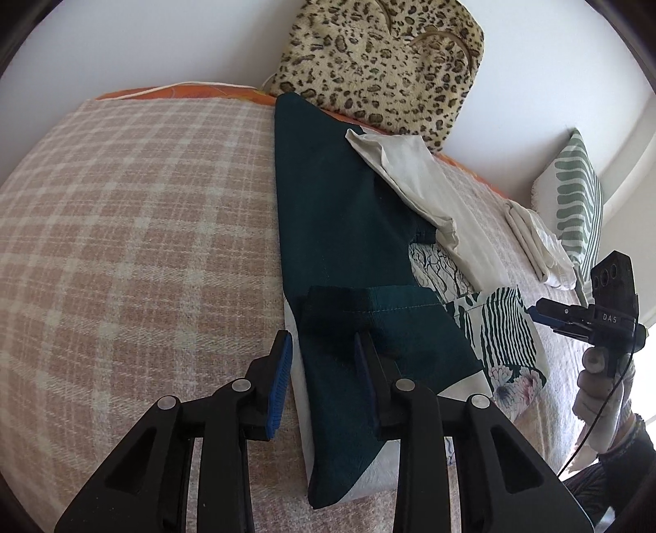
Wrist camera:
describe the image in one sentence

A wrist or gripper camera looks over a checked bed cover with dark green and white fabrics laid on it, a leopard-print item and a cushion behind, and a gloved hand holding another gripper at the right.

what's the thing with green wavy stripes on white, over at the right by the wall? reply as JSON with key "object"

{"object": "cushion"}

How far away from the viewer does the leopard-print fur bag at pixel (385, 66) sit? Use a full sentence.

The distance from the camera to the leopard-print fur bag at pixel (385, 66) is 32 centimeters.

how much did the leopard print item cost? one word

Unknown

